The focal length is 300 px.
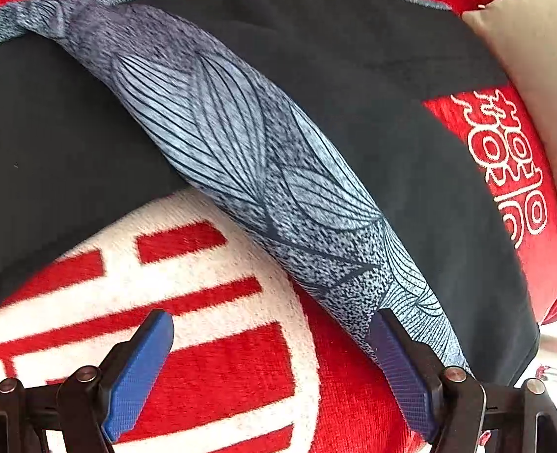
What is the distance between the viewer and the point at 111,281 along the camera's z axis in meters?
0.13

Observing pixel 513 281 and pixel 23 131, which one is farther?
pixel 513 281

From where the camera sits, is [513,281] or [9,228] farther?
[513,281]

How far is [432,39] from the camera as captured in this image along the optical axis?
218 mm

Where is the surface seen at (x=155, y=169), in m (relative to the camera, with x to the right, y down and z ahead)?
(-0.059, -0.028, 0.136)

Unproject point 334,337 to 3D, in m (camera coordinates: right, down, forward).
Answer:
(0.033, 0.064, 0.164)

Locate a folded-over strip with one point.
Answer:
(269, 169)

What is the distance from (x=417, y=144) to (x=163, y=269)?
0.569ft

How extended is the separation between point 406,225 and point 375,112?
7.2cm

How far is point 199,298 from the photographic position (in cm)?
14.7

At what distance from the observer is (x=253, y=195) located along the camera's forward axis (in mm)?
145

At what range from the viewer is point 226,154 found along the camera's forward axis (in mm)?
141

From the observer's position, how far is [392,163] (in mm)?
172

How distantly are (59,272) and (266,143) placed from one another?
0.12 meters

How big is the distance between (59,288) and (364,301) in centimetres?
16.1

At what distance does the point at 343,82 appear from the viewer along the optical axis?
0.17 m

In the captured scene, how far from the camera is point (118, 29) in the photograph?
130mm

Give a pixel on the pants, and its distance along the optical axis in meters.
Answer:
(318, 102), 0.162 meters
